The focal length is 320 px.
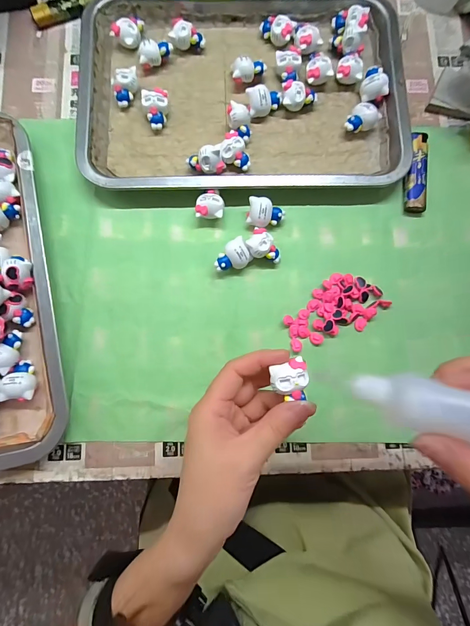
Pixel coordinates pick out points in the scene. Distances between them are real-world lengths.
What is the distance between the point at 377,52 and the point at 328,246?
0.21 m

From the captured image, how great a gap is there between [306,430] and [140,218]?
24.6cm

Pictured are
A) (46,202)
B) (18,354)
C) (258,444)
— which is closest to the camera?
(258,444)

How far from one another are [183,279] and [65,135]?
0.615ft

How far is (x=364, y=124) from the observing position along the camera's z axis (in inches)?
12.20

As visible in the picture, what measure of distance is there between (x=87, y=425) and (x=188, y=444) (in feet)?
0.41

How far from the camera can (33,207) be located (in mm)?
282

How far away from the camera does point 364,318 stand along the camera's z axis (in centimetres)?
29.1

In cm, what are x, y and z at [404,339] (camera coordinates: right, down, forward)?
(15.5, 2.4, 29.3)

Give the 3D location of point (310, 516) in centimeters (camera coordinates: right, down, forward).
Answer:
(8.1, 21.7, 34.2)

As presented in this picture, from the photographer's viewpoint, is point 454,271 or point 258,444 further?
point 454,271

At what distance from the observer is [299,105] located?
0.31 m

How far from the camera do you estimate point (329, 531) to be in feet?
1.10

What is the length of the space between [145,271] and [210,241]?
66 mm

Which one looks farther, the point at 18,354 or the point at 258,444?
the point at 18,354

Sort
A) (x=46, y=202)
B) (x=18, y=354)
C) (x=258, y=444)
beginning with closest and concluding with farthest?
(x=258, y=444) < (x=18, y=354) < (x=46, y=202)

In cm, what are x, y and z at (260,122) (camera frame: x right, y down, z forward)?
(2.5, -19.2, 32.3)

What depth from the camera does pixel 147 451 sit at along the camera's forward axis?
10.75 inches

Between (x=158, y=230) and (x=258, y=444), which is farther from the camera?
(x=158, y=230)

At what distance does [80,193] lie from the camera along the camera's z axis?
0.998 ft

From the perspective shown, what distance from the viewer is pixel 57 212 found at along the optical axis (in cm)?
30.1

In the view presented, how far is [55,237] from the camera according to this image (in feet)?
0.98

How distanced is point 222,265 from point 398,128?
21.4 centimetres
